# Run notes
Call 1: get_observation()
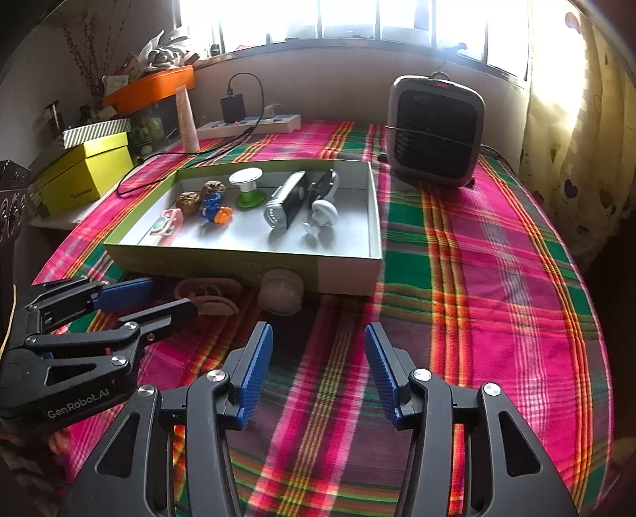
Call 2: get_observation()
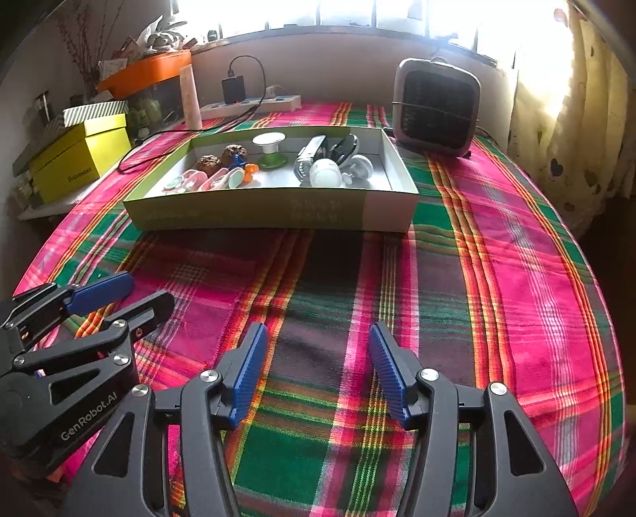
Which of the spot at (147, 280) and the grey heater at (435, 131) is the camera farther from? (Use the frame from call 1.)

The grey heater at (435, 131).

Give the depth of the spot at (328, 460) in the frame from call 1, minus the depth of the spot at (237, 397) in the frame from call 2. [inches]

1.0 inches.

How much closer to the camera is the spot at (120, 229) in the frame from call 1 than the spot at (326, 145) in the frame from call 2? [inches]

2.3 inches.

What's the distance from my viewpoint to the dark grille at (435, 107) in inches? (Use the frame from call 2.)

9.3 inches.

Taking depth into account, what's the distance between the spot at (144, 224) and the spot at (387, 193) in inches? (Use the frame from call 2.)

8.0 inches.

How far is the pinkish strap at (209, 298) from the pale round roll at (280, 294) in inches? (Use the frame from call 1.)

1.9 inches.

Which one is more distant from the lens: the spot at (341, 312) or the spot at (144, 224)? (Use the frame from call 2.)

The spot at (144, 224).

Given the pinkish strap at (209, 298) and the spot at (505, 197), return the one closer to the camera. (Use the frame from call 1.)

The pinkish strap at (209, 298).

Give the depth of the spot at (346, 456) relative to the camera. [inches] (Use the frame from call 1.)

3.8 inches.

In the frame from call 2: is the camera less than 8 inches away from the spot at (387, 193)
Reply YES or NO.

YES.

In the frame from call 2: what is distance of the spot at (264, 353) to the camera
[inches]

4.3 inches.

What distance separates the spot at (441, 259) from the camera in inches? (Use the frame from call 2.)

6.3 inches.

